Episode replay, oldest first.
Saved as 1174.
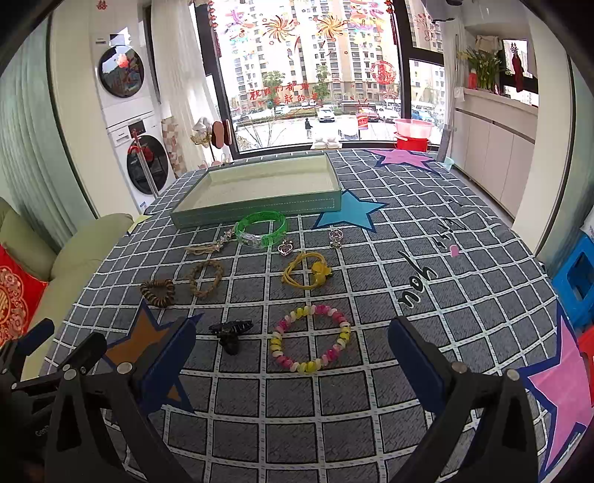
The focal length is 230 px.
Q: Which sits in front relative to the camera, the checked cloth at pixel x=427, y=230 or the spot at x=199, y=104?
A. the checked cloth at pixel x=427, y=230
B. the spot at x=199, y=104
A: A. the checked cloth at pixel x=427, y=230
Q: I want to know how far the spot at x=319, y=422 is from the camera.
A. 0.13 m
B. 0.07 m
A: A. 0.13 m
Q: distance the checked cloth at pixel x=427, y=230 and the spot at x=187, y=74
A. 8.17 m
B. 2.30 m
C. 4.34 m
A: B. 2.30 m
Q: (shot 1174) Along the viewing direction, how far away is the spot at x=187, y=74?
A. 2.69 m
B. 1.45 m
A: B. 1.45 m
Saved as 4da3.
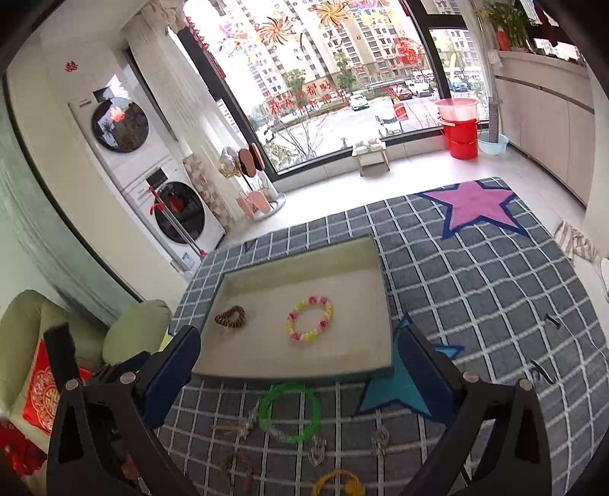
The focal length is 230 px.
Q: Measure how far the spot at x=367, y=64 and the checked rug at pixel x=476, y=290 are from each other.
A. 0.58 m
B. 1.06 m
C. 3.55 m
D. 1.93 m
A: D. 1.93 m
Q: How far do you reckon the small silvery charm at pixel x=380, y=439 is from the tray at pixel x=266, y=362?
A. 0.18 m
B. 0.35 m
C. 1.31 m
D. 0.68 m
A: A. 0.18 m
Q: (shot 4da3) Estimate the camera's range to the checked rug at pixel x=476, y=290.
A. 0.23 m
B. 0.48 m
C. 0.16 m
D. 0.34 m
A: A. 0.23 m
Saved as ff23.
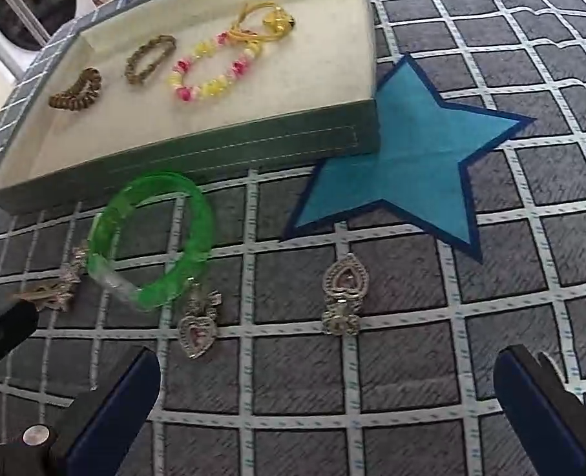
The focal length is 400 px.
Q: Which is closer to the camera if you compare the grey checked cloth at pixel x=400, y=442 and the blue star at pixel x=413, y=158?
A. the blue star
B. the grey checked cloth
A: B. the grey checked cloth
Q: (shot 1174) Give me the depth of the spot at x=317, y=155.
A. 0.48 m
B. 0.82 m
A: A. 0.48 m
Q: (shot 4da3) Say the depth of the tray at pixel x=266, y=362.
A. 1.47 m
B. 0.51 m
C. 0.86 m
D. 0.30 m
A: D. 0.30 m
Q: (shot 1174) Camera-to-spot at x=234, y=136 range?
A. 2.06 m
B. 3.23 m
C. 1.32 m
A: A. 2.06 m
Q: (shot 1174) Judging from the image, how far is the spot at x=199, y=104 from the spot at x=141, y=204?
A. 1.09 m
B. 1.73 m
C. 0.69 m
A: A. 1.09 m
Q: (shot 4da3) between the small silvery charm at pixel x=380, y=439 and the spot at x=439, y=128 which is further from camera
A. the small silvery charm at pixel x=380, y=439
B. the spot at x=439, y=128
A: B. the spot at x=439, y=128
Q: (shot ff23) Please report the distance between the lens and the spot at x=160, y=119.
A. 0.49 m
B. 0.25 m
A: B. 0.25 m
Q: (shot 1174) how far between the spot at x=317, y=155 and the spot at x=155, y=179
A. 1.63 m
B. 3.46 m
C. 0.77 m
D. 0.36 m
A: A. 1.63 m
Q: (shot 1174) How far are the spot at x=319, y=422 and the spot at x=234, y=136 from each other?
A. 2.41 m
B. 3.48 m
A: A. 2.41 m
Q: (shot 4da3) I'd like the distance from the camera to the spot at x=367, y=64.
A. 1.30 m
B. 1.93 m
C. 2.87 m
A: A. 1.30 m
